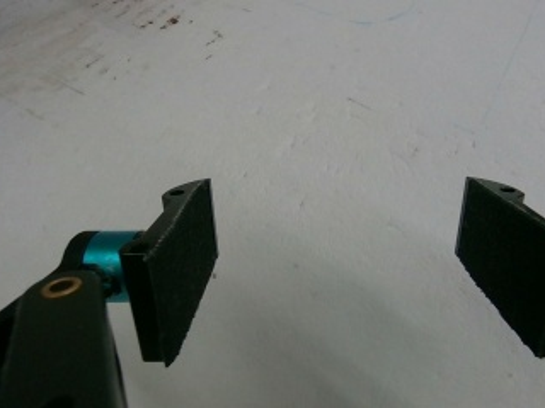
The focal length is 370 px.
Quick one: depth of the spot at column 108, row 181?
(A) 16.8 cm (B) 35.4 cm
A
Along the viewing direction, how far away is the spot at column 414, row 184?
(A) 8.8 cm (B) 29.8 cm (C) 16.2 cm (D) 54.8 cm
C
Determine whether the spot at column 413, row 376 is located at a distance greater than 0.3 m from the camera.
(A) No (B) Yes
A
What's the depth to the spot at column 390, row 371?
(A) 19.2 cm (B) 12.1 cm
B
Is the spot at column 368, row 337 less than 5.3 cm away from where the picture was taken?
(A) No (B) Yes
A
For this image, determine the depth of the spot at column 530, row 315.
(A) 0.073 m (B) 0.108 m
A
